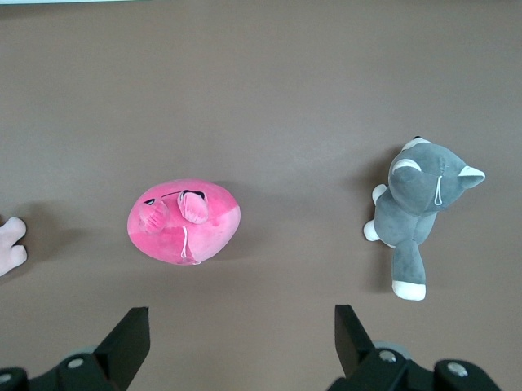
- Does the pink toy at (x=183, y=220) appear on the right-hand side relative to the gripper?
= no
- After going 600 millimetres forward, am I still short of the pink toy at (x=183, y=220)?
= no
